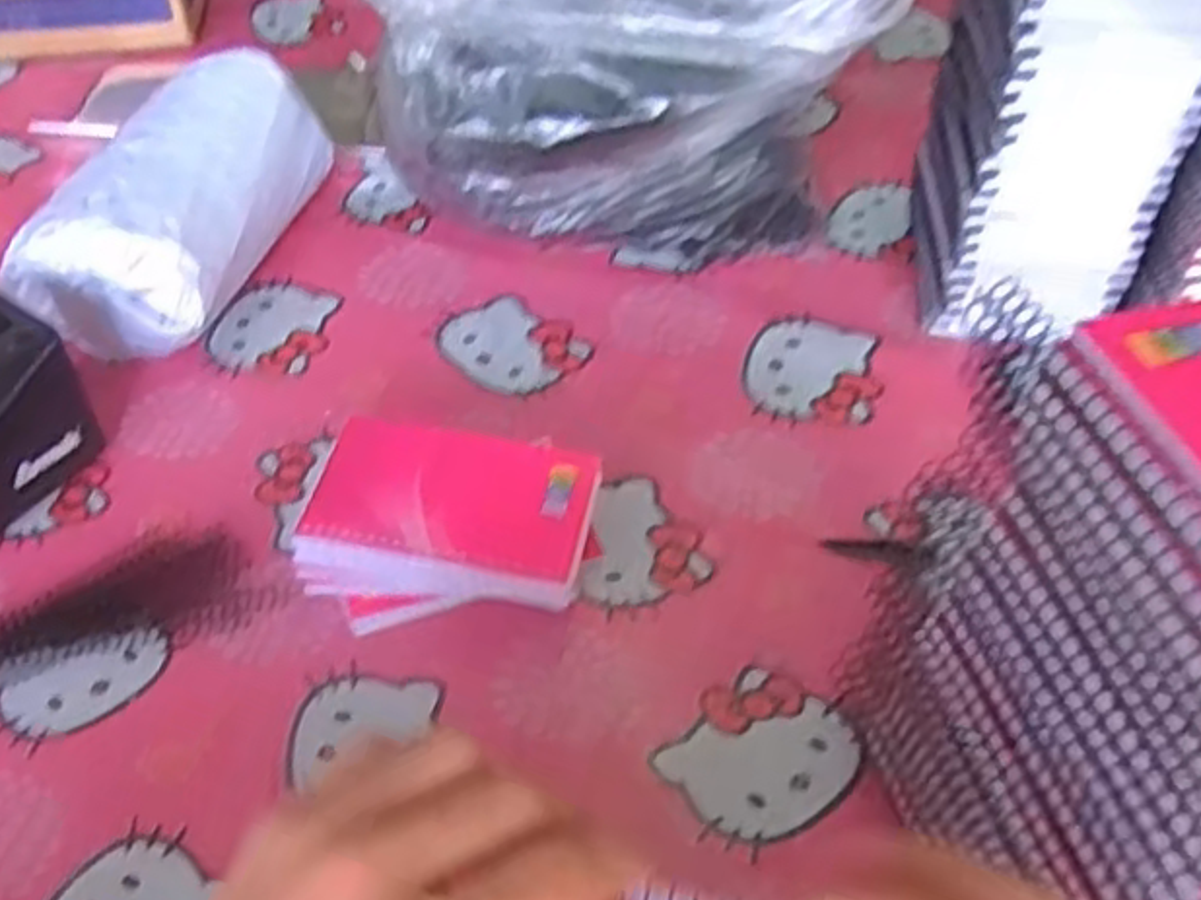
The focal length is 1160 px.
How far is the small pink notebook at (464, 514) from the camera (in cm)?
54.6
